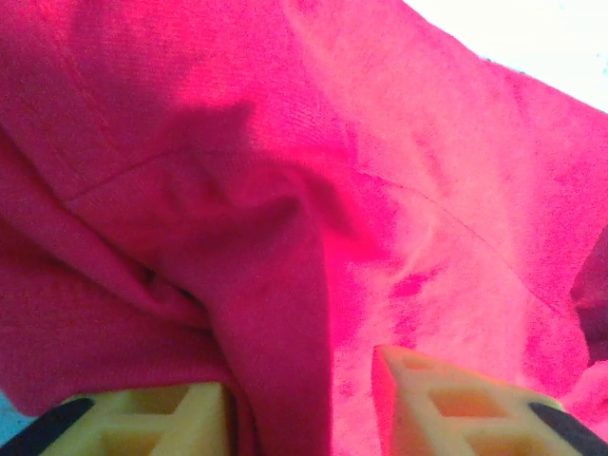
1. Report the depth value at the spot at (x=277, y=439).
Measured from the camera, the spot at (x=277, y=439) is 7.1 centimetres away.
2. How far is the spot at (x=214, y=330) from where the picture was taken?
From the lens, the spot at (x=214, y=330) is about 7.2 centimetres away.
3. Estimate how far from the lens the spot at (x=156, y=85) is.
The spot at (x=156, y=85) is at a depth of 7.0 centimetres.
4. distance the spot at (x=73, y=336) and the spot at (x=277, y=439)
Taking depth into account, the spot at (x=73, y=336) and the spot at (x=277, y=439) are 4.4 centimetres apart.
